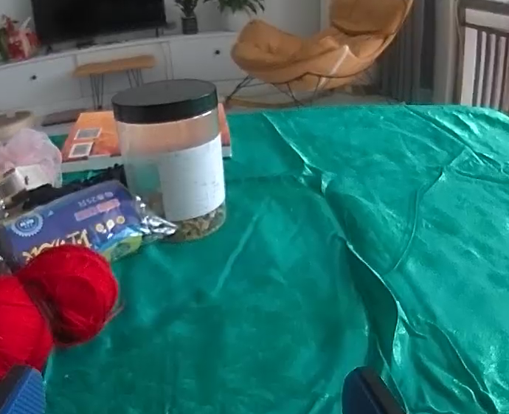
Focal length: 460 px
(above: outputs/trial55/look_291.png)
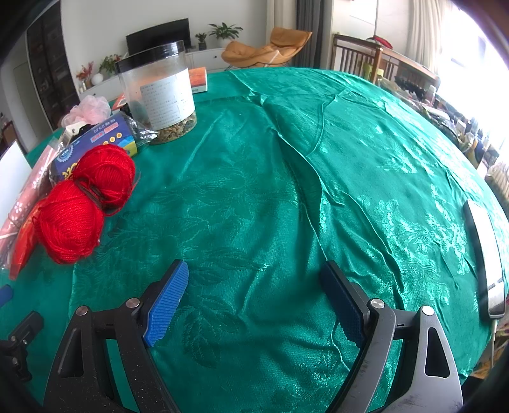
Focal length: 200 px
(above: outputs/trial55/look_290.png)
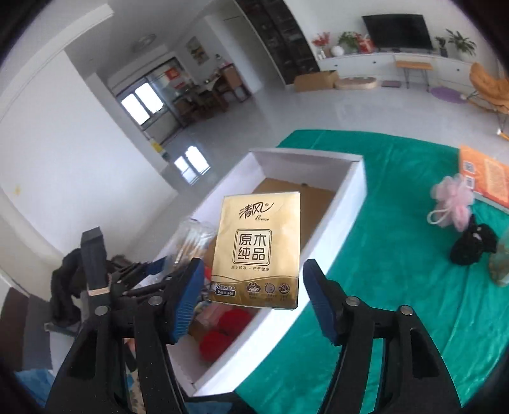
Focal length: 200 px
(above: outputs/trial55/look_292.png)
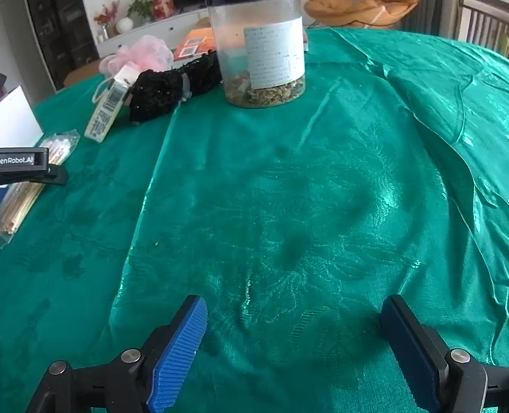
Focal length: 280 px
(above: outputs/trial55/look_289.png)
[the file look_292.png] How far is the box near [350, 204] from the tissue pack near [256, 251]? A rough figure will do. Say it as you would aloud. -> twenty-eight centimetres
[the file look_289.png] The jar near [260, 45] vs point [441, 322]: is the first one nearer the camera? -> no
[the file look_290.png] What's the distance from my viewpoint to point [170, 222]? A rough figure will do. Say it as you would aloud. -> fourteen centimetres
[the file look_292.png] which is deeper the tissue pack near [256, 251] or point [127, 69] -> point [127, 69]
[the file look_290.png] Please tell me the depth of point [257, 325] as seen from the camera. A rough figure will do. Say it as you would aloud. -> nine centimetres
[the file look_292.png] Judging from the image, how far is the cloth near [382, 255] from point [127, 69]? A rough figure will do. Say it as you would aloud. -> five hundred fifty-eight centimetres
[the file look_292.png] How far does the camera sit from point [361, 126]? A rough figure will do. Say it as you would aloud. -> one hundred thirty-eight centimetres
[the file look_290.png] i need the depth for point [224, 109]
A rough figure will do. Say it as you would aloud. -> twenty-six centimetres
